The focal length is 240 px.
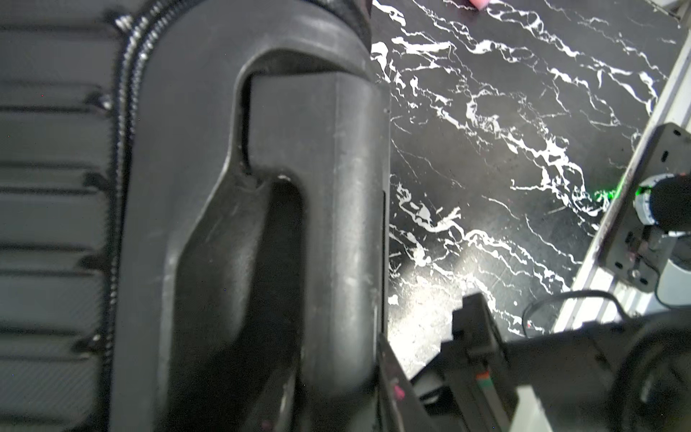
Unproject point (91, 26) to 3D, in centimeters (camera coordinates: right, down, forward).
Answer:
(-6.2, -4.3, 6.0)

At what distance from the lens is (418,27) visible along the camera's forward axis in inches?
12.08

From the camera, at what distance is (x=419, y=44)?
0.305 metres

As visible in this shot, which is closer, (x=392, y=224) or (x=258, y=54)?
(x=258, y=54)

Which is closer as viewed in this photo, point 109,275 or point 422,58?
point 109,275

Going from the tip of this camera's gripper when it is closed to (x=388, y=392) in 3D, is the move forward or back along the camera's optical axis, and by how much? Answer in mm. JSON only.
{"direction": "back", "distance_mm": 35}

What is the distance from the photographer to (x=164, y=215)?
0.202 ft

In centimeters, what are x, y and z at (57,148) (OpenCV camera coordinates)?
(-7.2, -1.5, 6.2)

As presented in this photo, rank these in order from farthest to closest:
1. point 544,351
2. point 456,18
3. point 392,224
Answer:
1. point 456,18
2. point 392,224
3. point 544,351

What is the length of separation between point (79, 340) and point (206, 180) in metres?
0.053

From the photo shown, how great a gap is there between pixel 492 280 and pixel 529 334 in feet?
0.244

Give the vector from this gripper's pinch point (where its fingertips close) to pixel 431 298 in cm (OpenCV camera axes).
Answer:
(10.9, 4.7, 19.0)

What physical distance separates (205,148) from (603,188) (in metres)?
0.443

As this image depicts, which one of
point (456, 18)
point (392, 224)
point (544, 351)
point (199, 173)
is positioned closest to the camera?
point (199, 173)

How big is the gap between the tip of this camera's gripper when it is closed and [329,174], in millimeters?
67

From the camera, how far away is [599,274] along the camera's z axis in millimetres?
298

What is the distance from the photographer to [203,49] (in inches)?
2.48

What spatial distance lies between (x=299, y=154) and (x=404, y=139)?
0.257m

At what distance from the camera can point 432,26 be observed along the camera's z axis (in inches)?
12.13

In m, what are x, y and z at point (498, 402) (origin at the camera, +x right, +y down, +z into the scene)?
(0.078, 0.088, 0.119)

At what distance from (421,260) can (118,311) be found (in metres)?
0.274

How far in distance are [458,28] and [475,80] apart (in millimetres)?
68

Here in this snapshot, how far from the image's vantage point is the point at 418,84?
30.2cm

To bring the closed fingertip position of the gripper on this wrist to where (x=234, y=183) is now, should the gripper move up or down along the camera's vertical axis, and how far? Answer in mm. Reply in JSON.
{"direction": "up", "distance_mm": 58}

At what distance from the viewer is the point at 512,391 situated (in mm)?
119

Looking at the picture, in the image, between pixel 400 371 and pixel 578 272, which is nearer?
pixel 400 371

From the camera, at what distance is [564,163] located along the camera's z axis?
305 mm
